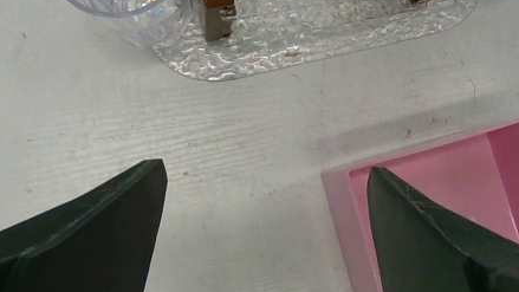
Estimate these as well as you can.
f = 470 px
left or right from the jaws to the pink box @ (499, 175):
Right
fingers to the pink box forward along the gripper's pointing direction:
0.13 meters
